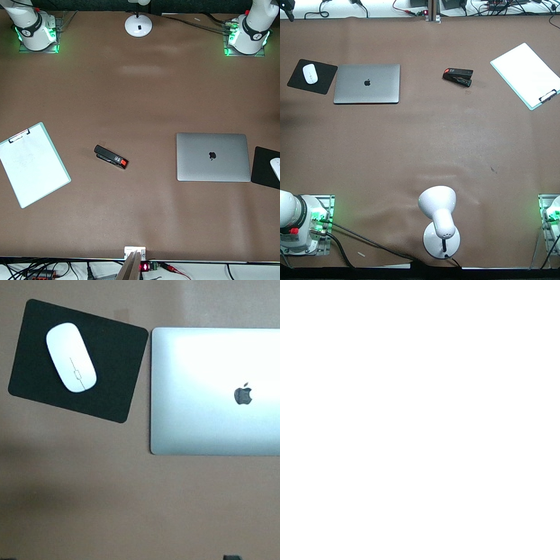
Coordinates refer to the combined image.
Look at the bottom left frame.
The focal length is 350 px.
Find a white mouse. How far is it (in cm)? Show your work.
Pixel: (72, 357)
Endpoints: (57, 325), (84, 391)
Apparent span = √((84 - 57)² + (391 - 325)²) = 71 px
Real span ≈ 11.4 cm
Distance from the camera = focal length × real span / apparent span = 350 × 11.4 / 71 = 56.2 cm
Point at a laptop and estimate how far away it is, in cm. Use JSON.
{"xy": [241, 391], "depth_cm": 58.1}
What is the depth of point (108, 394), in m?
0.591
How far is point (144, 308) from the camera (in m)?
0.571
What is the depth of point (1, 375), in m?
0.589
